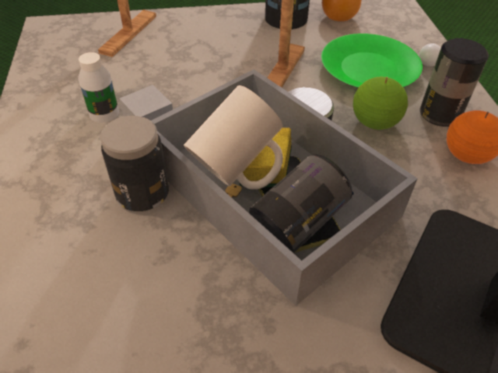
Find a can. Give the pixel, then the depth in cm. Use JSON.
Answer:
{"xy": [453, 81], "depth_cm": 69.8}

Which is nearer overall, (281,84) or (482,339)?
(482,339)

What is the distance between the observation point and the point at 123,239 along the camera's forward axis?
2.001ft

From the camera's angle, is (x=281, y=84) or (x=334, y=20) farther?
(x=334, y=20)

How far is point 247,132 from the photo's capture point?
22.36 inches

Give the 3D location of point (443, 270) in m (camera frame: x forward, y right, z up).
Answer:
(0.573, 0.231, -0.100)

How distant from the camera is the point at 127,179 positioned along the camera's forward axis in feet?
1.925

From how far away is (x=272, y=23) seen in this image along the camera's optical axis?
95.8 cm

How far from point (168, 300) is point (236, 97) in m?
0.252

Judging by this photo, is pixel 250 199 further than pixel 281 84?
No

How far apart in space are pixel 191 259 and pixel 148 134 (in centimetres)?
16.2

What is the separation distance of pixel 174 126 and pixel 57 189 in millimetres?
183

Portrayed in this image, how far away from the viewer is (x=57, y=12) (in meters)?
2.727

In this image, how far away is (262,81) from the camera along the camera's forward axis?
0.718m

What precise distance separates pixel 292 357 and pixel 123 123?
1.103 feet

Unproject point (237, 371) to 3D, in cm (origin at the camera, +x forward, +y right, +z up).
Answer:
(50.0, -1.2, -19.2)

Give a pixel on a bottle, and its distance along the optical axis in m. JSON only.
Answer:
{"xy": [97, 88], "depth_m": 0.715}

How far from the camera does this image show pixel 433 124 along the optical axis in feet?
2.515

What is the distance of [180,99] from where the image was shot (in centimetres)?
80.3
